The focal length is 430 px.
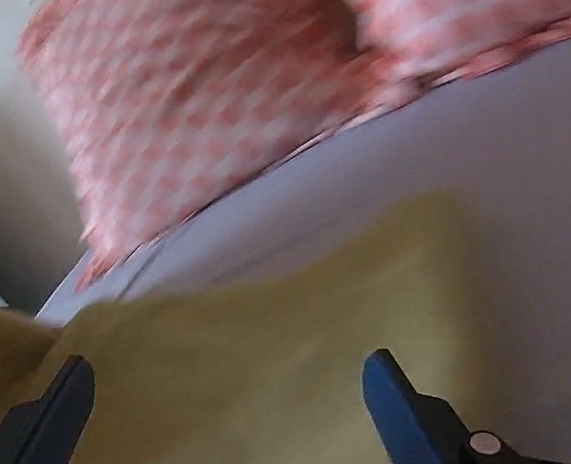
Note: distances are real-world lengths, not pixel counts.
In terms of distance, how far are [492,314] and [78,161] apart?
59.4 cm

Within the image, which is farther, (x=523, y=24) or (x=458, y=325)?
(x=523, y=24)

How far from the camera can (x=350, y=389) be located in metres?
0.183

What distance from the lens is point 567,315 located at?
0.146 metres

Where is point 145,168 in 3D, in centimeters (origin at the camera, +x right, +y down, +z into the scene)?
(-17.4, -8.1, 51.9)

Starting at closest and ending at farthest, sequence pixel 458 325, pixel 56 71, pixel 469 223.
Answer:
pixel 458 325 → pixel 469 223 → pixel 56 71

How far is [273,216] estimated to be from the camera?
38.2cm

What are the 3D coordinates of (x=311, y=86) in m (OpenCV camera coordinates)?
(0.031, -0.160, 0.457)

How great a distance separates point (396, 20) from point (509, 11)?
0.386 feet

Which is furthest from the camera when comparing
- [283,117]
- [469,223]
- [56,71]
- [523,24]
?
[56,71]

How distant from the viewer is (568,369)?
0.130m

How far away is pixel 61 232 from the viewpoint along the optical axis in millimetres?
897

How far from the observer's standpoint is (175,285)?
1.309 feet

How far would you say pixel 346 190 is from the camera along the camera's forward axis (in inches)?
13.33

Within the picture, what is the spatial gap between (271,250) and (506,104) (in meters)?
0.221

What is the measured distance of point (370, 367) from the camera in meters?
0.113

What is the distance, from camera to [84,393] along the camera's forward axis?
0.098 meters

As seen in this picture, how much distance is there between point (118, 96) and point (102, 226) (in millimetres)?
186

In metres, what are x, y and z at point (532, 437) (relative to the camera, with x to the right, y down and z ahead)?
(0.088, 0.069, 0.120)

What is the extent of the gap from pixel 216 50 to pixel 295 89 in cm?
12.1

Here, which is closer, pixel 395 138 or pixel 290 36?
pixel 395 138

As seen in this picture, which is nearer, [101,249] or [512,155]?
[512,155]

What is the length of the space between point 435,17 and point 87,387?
1.312ft
